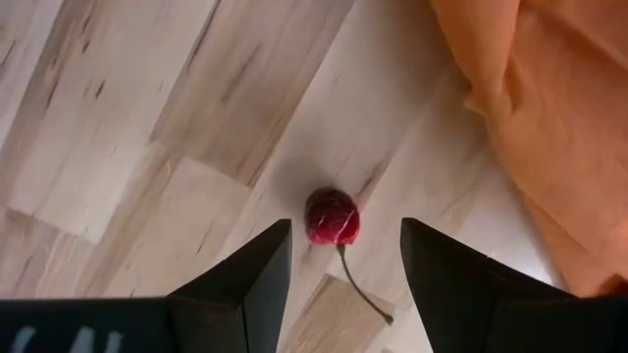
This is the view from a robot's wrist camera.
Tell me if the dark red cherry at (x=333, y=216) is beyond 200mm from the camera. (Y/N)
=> N
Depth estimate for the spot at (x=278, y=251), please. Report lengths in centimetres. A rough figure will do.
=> 8cm
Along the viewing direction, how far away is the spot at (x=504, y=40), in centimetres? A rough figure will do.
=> 9cm
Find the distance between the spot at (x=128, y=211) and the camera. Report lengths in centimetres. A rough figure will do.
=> 13cm
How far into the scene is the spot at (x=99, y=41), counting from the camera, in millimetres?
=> 117mm
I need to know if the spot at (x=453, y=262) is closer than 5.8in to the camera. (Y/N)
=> Y
